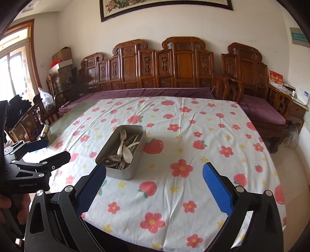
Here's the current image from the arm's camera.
By my estimate, the spot at pixel 94,87 is 1650 mm from the camera.
By my estimate, the spot at pixel 106,79 is 1542 mm from the camera.
By my estimate, the flowered tablecloth seen at 193,135 is 458 mm from the camera.
By my estimate, the cream plastic fork seen at 122,141 is 433 mm from the camera.
By my estimate, the spot at pixel 236,61 is 979 mm from the camera.
By my estimate, the spot at pixel 84,43 is 1328 mm from the camera.
